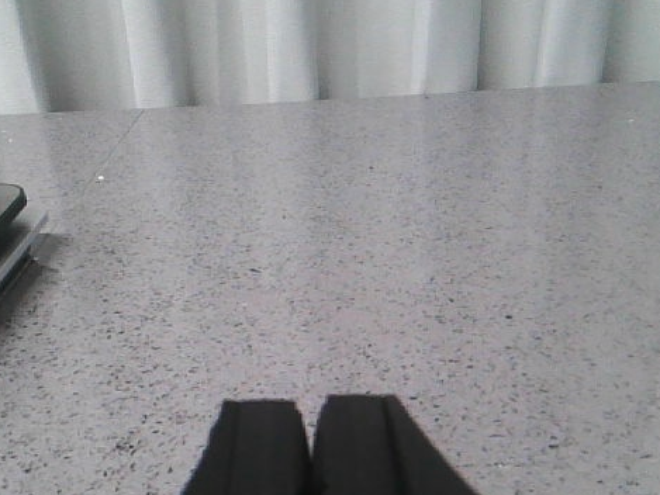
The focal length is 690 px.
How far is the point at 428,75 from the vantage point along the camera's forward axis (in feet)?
2.238

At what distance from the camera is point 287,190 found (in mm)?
455

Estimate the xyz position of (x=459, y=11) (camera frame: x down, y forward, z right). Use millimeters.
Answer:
(-221, 666, 121)

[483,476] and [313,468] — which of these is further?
[483,476]

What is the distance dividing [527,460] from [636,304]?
0.120 m

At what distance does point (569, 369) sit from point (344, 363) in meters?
0.086

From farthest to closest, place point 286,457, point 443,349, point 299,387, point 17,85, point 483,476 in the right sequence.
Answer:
point 17,85, point 443,349, point 299,387, point 483,476, point 286,457

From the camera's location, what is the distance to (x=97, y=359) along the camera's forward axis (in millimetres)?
283

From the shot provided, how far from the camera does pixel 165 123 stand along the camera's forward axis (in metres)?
0.618

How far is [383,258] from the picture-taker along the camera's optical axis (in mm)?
362

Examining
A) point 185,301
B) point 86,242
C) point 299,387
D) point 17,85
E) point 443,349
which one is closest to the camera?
point 299,387

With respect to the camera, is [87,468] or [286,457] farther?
[87,468]

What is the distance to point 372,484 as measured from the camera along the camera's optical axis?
8.6 centimetres

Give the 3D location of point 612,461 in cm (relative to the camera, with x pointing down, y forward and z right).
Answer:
(6.9, 22.7, 9.0)

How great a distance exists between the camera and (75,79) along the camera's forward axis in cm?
69.1

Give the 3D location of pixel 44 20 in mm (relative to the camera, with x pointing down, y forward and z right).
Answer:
(-217, 658, -273)

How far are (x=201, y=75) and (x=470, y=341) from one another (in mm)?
491

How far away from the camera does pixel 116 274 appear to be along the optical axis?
0.352m

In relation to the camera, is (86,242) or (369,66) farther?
(369,66)

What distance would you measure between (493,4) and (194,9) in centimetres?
28.5

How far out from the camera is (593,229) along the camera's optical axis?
38.5cm

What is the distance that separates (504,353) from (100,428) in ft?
0.519

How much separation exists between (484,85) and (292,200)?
0.348 m
